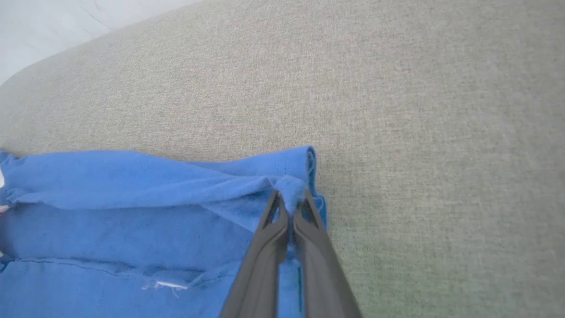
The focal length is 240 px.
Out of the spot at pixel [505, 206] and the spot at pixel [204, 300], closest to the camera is the spot at pixel [505, 206].
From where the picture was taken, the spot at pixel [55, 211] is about 21 cm away.
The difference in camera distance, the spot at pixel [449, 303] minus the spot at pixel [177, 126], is -11 cm.
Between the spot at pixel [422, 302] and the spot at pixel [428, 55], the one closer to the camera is the spot at pixel [422, 302].
